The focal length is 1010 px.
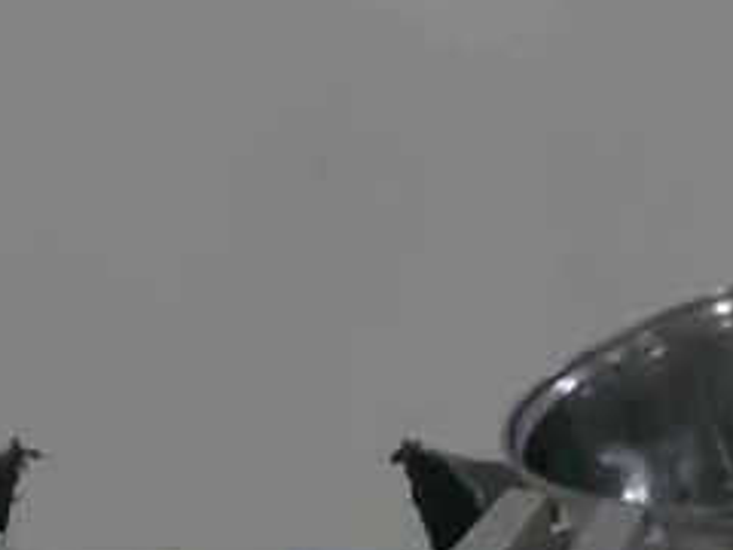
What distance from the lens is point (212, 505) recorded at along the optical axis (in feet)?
2.160

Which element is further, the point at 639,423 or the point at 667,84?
the point at 667,84

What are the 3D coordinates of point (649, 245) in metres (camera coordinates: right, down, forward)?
(0.176, -0.020, 0.695)

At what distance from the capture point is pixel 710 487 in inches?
19.17

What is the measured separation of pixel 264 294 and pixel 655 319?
0.778ft

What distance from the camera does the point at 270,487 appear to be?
26.15 inches

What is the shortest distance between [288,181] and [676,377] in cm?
25.5

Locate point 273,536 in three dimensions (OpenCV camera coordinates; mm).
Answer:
(-64, 171, 668)

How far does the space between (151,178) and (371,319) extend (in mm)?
168

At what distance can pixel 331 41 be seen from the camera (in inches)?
25.17

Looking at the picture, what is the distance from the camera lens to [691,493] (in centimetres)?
48.7

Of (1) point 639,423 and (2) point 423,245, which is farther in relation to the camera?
(2) point 423,245

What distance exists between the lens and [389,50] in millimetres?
647

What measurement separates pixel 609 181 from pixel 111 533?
39.4 cm

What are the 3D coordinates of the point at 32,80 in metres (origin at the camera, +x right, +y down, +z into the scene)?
(-0.212, -0.123, 0.608)

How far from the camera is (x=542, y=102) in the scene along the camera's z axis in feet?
2.198

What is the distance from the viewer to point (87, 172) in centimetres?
62.0

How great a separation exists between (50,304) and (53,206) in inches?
2.49

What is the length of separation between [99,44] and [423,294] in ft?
0.859

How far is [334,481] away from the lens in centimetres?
67.2
